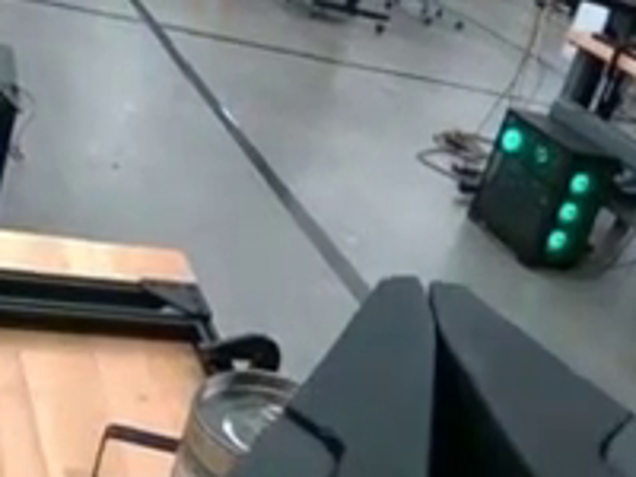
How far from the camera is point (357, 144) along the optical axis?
14.627 feet

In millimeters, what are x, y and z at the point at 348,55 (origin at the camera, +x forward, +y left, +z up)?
(5516, -164, 985)

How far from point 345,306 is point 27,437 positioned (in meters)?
2.344

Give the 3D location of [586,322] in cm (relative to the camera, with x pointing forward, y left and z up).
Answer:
(355.5, -91.9, -28.4)

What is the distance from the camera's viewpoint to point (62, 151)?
3.464 m

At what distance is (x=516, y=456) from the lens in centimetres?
7.2

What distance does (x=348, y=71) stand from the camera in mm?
5343

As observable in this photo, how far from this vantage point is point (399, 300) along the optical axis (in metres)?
0.099

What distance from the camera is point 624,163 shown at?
354.4 centimetres

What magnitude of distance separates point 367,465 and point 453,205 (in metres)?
4.154

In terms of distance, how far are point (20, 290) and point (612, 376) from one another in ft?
8.536

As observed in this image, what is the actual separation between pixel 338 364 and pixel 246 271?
3035 millimetres

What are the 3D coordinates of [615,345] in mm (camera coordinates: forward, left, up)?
(3466, -991, -351)

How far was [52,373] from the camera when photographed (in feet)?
2.859

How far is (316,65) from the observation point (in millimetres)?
5319

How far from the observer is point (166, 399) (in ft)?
2.915

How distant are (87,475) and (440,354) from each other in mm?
726

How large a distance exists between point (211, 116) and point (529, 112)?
1.284 metres
